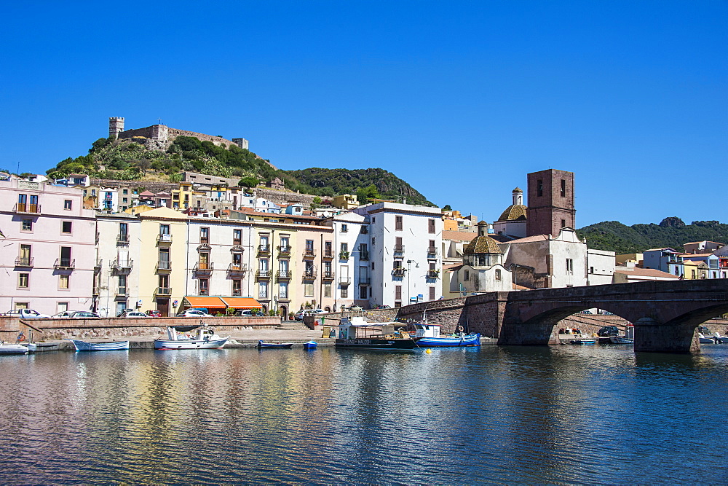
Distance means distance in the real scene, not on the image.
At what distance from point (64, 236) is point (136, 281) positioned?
24.3 ft

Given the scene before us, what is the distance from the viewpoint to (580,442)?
26.6m

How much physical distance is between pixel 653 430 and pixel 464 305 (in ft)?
147

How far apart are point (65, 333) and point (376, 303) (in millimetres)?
32236

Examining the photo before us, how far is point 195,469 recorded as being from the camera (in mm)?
22656

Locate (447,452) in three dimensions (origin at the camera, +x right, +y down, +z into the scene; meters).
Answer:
(2.85, 7.14, 25.03)

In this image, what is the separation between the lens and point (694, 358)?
56.8 meters

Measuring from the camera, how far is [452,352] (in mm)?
62250

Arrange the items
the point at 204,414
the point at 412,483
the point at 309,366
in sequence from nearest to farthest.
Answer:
the point at 412,483
the point at 204,414
the point at 309,366

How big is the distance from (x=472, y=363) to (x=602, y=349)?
23.0m

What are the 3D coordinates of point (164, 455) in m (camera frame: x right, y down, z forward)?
(-6.60, 7.02, 24.19)

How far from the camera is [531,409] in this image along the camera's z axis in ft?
109

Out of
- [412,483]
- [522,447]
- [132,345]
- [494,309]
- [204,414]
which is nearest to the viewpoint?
[412,483]

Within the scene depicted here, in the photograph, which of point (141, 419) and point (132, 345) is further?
point (132, 345)

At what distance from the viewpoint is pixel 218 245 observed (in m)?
70.6

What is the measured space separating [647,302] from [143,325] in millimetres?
40995

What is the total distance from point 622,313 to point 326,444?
40379mm

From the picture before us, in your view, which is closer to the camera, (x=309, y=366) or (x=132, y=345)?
(x=309, y=366)

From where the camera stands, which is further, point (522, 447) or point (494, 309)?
point (494, 309)

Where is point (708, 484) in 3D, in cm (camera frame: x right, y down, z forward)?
(1020, 715, 2167)

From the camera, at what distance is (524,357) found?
57250mm

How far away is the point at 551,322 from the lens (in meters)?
70.3

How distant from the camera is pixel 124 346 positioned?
57250 millimetres
